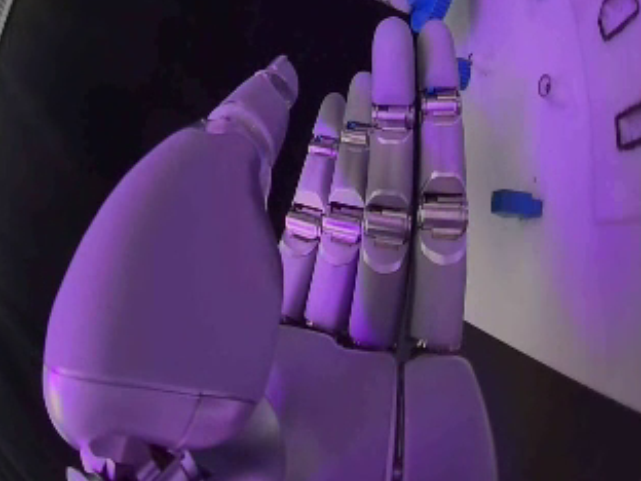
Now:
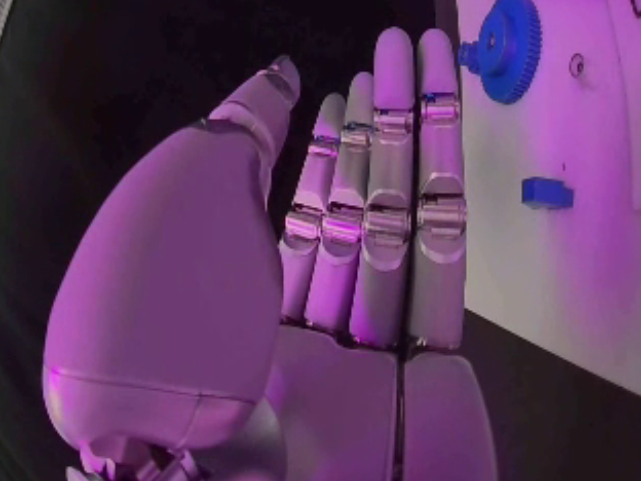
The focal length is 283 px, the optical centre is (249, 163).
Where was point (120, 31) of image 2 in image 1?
[116, 37]
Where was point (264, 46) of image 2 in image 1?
[257, 53]
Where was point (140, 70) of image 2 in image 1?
[136, 76]
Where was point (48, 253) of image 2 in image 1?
[45, 255]
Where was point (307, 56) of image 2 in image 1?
[302, 60]
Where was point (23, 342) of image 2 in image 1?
[20, 343]
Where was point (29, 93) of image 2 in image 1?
[27, 97]
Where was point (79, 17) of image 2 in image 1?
[76, 22]
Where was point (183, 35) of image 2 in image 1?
[179, 42]
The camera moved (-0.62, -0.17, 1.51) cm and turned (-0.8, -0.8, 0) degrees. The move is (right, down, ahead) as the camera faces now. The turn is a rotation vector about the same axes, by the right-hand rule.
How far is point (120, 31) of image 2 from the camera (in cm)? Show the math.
In image 1: (116, 37)
Lens distortion: too large to triangulate
Estimated depth ≈ 73.5 cm
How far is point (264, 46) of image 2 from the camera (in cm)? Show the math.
In image 1: (257, 53)
Lens distortion: too large to triangulate
Estimated depth ≈ 61.8 cm
